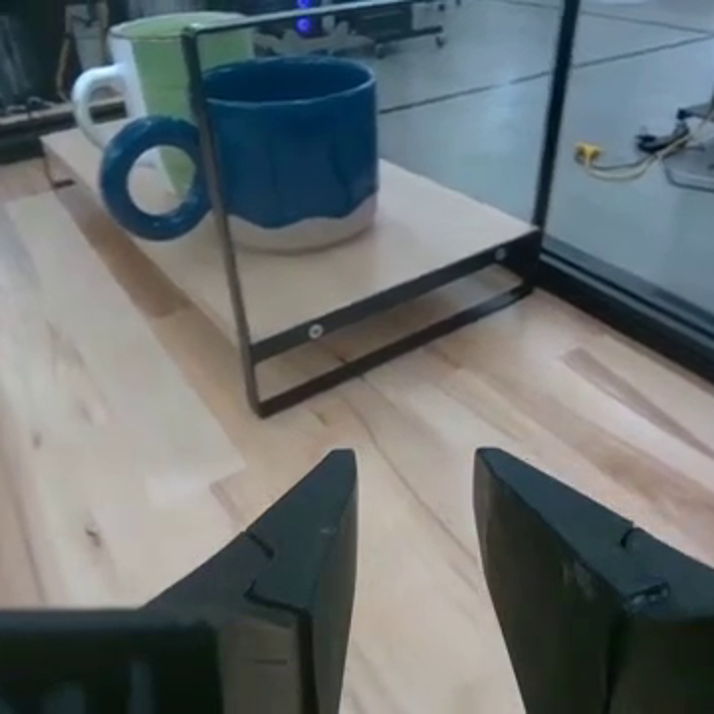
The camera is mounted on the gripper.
forward reach from the fingertips to the blue mug - 25.5 centimetres
Aim at the cup @ <145, 72> image vertical direction - up
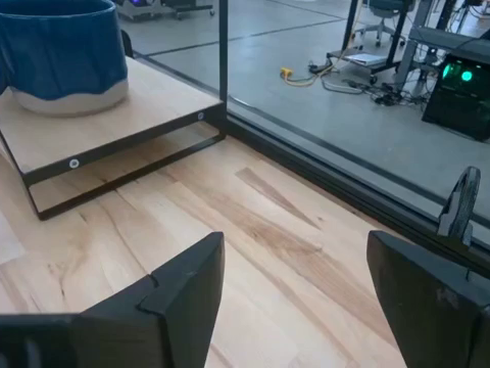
forward reach from the fingertips to the blue mug - 19.6 centimetres
Aim at the blue mug image vertical direction - up
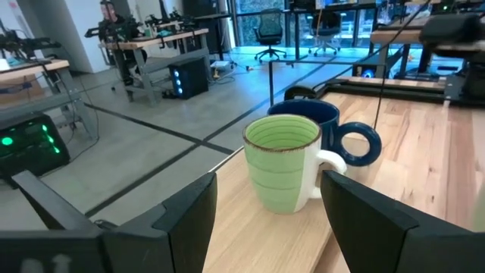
forward reach from the fingertips to the light green mug @ <285, 155> - 13.1 centimetres
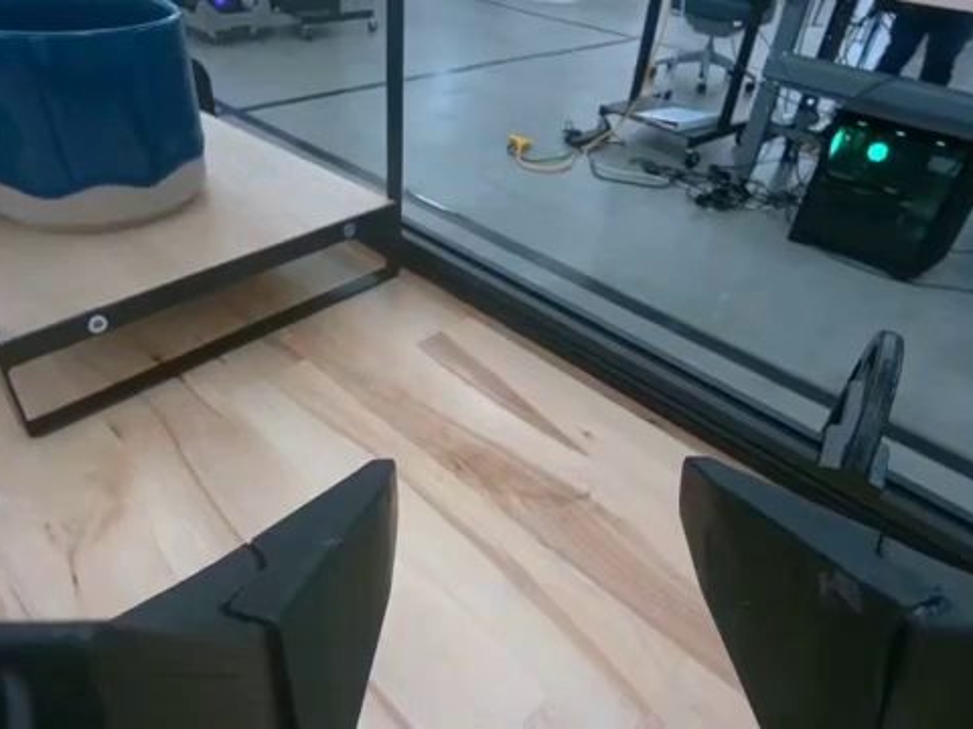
forward reach from the fingertips to the blue mug - 19.6 centimetres
